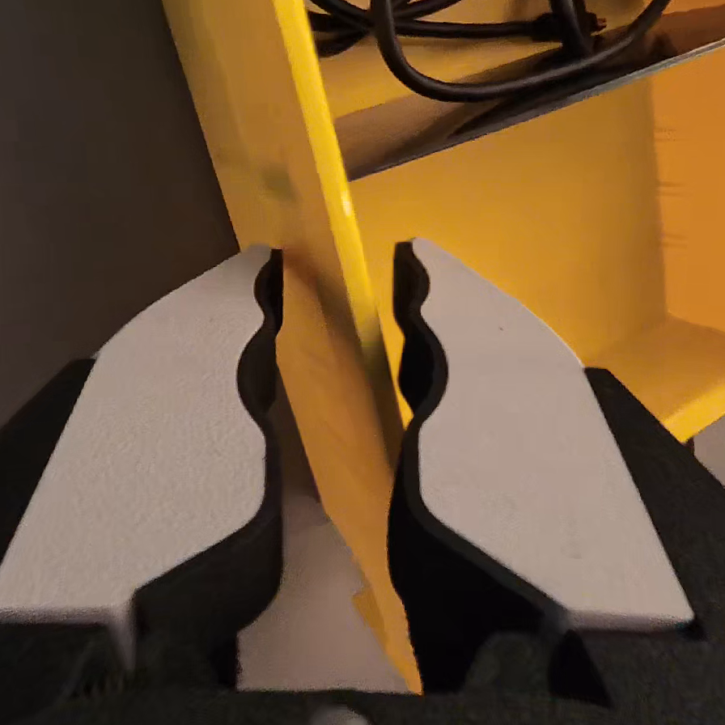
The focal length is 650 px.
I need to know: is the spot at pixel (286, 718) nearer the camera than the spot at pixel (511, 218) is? yes
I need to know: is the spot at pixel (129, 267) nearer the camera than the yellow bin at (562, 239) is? yes
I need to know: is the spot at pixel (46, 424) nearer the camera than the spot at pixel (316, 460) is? yes
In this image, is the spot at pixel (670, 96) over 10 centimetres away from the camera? yes
